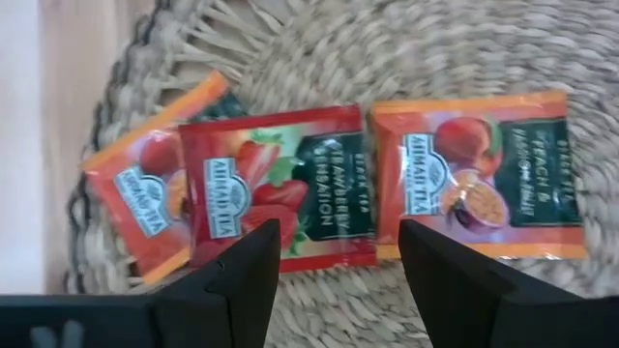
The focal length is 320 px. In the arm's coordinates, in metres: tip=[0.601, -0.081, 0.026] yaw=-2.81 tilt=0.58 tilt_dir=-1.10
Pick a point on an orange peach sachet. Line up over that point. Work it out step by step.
Orange peach sachet: pixel (479, 174)
Spot straight below the gripper: (343, 232)
Offset right in the image ≈ 0.053 m
Offset up in the image ≈ 0.022 m
Image right, in the arm's axes = (cos(yaw), sin(yaw)) = (cos(-2.81), sin(-2.81)) = (-0.946, -0.326)
Image up, in the arm's axes = (-sin(yaw), cos(yaw)) = (0.326, -0.946)
Move = offset right × image right + offset up × image up = 0.053 × (-0.946, -0.326) + 0.022 × (0.326, -0.946) = (-0.043, -0.038) m
Goal = tip + move = (0.601, -0.081) + (-0.043, -0.038) = (0.558, -0.119) m
Length of the move = √((-0.043)² + (-0.038)²) = 0.057 m
Lined up before moving (within 0.02 m)? 0.057 ≥ 0.02, so no
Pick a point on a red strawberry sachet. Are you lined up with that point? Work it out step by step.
Red strawberry sachet: pixel (281, 197)
Spot straight below the gripper: (343, 232)
Offset right in the image ≈ -0.024 m
Offset up in the image ≈ 0.013 m
Image right, in the arm's axes = (cos(yaw), sin(yaw)) = (cos(-2.81), sin(-2.81)) = (-0.946, -0.326)
Image up, in the arm's axes = (-sin(yaw), cos(yaw)) = (0.326, -0.946)
Move = offset right × image right + offset up × image up = -0.024 × (-0.946, -0.326) + 0.013 × (0.326, -0.946) = (0.027, -0.004) m
Goal = tip + move = (0.601, -0.081) + (0.027, -0.004) = (0.628, -0.085) m
Length of the move = √(0.027² + (-0.004)²) = 0.027 m
Lined up (within 0.02 m)? 0.027 ≥ 0.02, so no
